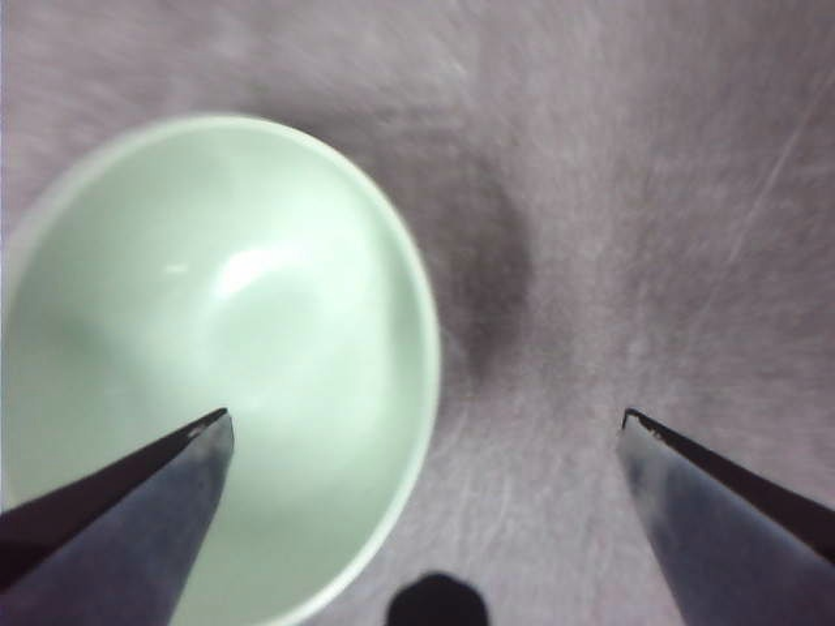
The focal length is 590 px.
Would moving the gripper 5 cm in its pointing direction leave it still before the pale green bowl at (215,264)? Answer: Yes
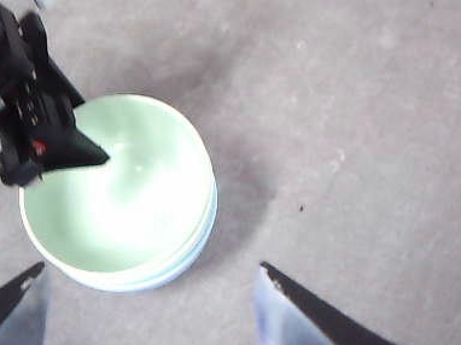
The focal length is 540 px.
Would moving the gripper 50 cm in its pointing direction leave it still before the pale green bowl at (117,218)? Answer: No
